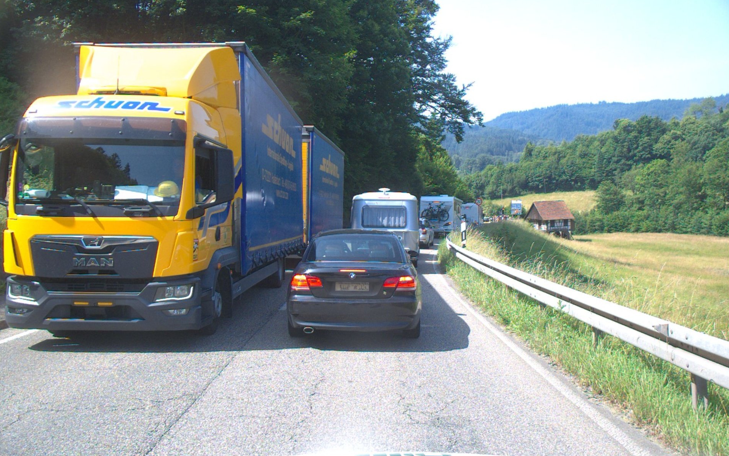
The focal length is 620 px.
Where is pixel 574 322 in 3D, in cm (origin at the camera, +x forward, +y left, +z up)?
(772, -264, -113)

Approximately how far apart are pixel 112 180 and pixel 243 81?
2.41 m

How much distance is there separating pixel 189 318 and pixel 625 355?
4899mm

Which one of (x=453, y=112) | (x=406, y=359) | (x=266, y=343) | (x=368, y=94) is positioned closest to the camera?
(x=406, y=359)

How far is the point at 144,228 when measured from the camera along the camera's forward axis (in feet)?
24.5

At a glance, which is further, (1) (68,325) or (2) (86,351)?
(1) (68,325)

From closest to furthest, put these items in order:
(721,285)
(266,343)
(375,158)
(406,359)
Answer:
(406,359) < (266,343) < (375,158) < (721,285)

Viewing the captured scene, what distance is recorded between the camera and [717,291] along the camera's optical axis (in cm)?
5063

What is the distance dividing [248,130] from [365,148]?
3734 cm

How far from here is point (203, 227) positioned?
302 inches

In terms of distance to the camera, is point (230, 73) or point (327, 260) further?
point (230, 73)

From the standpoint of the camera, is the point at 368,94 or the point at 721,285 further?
the point at 721,285

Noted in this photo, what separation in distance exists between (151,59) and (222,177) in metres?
2.16

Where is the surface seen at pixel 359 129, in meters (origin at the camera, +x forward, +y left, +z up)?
(43.20, 0.38, 6.58)

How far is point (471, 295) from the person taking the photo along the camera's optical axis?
39.4 ft

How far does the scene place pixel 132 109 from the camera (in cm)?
792

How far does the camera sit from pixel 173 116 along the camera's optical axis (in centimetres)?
779

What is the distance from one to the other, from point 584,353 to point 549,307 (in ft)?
7.56

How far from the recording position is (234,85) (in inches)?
372

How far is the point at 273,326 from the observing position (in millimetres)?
8819

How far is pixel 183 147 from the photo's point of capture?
773 cm

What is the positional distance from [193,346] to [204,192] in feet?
5.91

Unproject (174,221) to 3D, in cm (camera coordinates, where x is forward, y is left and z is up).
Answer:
(751, 231, 7)
